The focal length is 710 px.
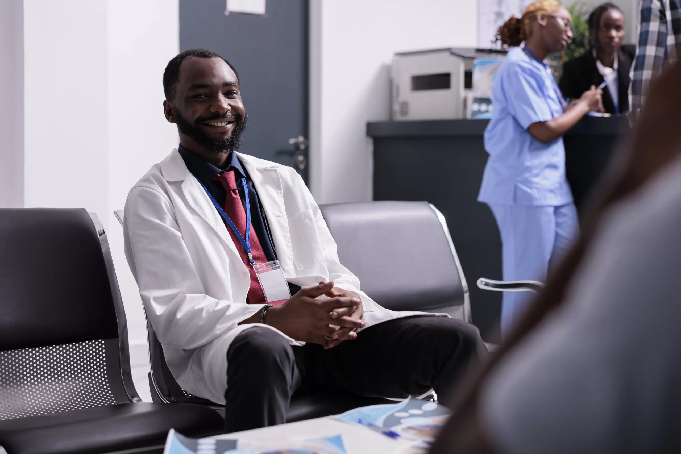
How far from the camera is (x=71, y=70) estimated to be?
2732 millimetres

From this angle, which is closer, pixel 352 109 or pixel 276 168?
pixel 276 168

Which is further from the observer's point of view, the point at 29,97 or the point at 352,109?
the point at 352,109

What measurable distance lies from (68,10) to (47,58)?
0.66 feet

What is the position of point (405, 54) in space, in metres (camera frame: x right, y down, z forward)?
(0.36, -0.95, 3.91)

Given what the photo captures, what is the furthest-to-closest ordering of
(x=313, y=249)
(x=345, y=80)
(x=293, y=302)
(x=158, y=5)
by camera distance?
(x=345, y=80)
(x=158, y=5)
(x=313, y=249)
(x=293, y=302)

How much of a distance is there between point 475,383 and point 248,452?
682 millimetres

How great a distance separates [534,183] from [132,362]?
6.07 feet

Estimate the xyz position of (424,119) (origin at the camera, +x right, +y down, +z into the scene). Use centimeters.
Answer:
(44, -57, 374)

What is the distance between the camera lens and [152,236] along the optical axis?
1541 millimetres

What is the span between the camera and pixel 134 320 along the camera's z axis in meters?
3.06

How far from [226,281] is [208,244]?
0.30 ft

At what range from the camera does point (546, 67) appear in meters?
2.84

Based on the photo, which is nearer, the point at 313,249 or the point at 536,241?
the point at 313,249

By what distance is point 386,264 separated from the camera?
6.30 ft

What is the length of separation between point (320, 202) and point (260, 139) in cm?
46

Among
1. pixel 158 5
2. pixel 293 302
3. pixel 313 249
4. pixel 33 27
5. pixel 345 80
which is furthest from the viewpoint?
pixel 345 80

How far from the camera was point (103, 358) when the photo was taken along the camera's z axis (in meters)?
1.58

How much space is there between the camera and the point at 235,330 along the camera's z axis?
1425 mm

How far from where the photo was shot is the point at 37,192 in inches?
106

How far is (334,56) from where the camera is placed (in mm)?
3832

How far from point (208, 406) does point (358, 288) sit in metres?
0.47

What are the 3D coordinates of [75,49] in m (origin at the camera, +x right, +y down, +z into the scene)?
(-1.02, -0.69, 2.73)
